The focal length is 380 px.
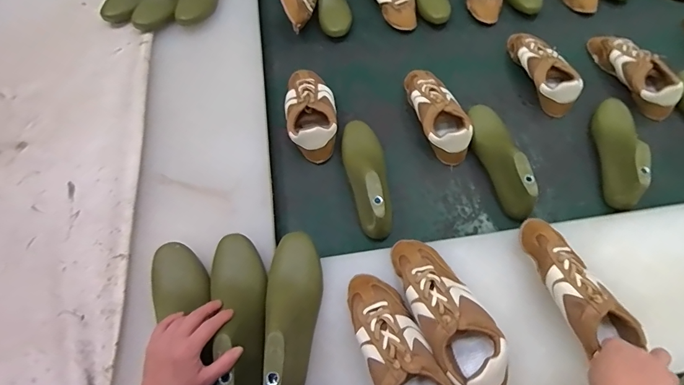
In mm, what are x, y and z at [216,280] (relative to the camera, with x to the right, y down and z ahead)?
(-188, 132, 576)

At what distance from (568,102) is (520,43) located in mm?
187

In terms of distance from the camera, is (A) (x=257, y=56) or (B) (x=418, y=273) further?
(A) (x=257, y=56)

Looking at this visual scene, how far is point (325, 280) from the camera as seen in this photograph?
1.980ft

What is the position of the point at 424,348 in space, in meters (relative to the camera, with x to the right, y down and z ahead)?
(0.110, 0.209, 0.506)

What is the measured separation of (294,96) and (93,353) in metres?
0.557

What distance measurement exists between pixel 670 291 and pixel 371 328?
0.440 meters

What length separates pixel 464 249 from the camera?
0.615 m

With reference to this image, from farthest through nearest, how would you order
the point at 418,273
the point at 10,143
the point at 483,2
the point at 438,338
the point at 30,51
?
the point at 483,2
the point at 30,51
the point at 10,143
the point at 418,273
the point at 438,338

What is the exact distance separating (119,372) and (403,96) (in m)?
0.715

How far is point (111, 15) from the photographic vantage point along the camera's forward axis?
2.832ft

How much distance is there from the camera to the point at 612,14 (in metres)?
0.949

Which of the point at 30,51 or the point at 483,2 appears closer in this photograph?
the point at 30,51

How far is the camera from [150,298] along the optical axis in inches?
22.46

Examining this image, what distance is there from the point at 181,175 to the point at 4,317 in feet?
1.109

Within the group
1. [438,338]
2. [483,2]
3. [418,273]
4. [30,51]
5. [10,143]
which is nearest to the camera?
[438,338]

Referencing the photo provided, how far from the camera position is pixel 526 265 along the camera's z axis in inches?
23.25

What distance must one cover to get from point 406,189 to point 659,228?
0.407 meters

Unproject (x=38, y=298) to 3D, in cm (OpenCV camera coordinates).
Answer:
(-47.5, 16.7, 60.1)

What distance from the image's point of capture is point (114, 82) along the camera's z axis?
2.629 feet

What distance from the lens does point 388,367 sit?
19.15 inches

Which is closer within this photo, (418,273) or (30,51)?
(418,273)

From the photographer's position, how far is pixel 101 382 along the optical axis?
0.532m
